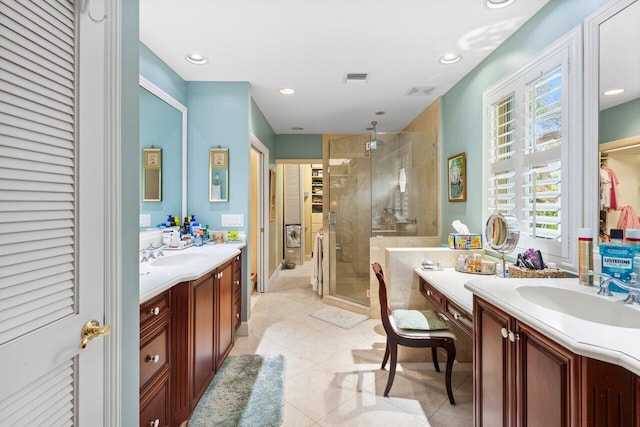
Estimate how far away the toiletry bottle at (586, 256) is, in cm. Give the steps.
Opposite edges: (585, 228), (585, 285)
Actual size ≈ 27.0 cm
Apparent size = 285 - 228 = 57 px
Focal length ≈ 290 px
Distance = focal length × actual size / apparent size = 290 × 27.0 / 57 = 137.4 cm
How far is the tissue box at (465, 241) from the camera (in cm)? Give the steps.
Opposite edges: (447, 241), (482, 241)
Actual size ≈ 28.6 cm
Apparent size = 482 - 447 = 35 px
Distance = focal length × actual size / apparent size = 290 × 28.6 / 35 = 237.0 cm
